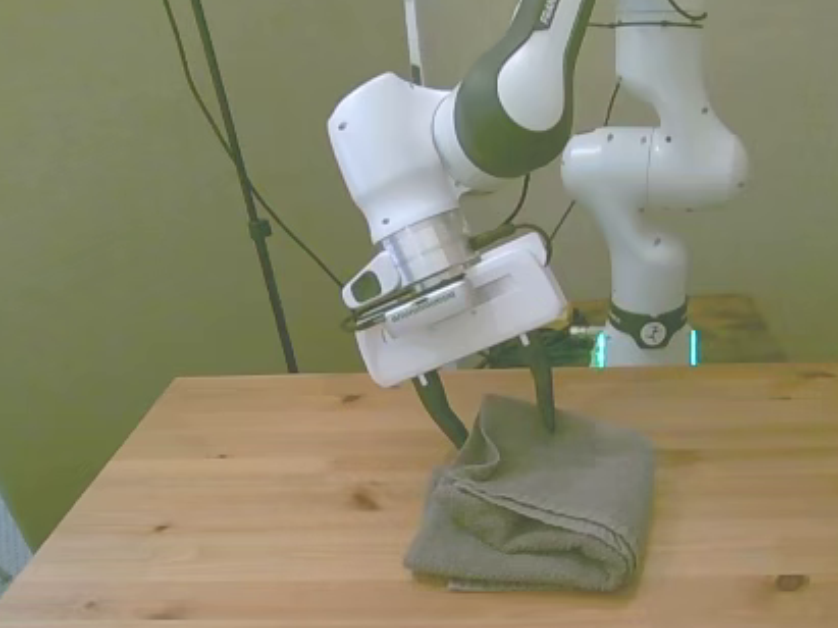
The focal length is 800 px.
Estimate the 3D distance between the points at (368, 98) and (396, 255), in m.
0.131
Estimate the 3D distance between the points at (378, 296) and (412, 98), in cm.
17.6
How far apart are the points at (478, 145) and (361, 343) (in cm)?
21.6
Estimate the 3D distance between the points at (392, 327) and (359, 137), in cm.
16.9
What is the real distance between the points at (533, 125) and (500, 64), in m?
0.054
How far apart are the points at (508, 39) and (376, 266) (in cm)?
21.9
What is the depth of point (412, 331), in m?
0.750
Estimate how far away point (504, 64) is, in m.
0.642
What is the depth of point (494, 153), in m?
0.657
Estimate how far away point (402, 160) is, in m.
0.686
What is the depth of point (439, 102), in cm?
73.0
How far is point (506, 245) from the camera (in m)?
0.723
